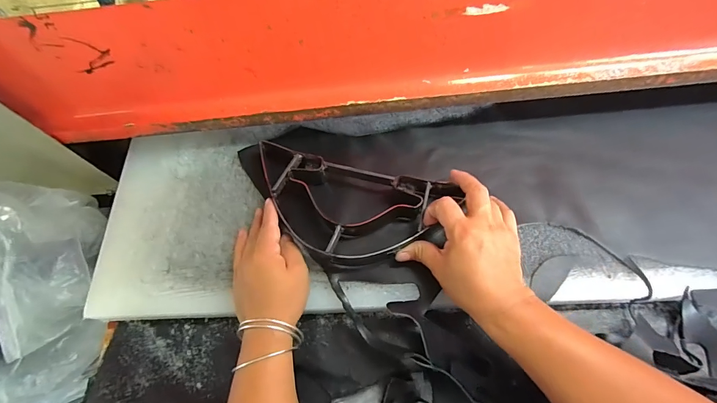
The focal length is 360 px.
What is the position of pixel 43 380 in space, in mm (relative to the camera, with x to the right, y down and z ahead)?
(-425, 242, 490)

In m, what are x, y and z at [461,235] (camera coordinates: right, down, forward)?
(0.096, 0.032, 0.339)

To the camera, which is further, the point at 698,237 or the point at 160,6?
the point at 698,237

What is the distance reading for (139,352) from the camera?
0.429 metres

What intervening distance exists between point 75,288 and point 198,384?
0.190 m

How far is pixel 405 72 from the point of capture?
0.413m

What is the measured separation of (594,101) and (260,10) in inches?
16.17

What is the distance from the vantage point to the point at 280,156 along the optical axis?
448 millimetres

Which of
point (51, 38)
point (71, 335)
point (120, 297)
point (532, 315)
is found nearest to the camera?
point (532, 315)

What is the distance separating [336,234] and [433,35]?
0.756 ft

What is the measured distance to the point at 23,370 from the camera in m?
0.486

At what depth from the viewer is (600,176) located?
428 mm

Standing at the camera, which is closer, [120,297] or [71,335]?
[120,297]

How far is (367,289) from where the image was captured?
1.333ft

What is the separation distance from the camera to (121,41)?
0.371m

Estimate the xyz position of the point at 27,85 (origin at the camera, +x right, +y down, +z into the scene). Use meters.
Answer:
(-0.383, -0.134, 0.419)

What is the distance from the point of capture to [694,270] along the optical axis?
14.96 inches

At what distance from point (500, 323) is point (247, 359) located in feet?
0.765

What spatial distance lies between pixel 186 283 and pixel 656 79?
0.587 m

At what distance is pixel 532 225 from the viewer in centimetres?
41.6

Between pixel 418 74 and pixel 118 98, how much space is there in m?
0.355

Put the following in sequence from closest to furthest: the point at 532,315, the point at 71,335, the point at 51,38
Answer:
the point at 532,315, the point at 51,38, the point at 71,335
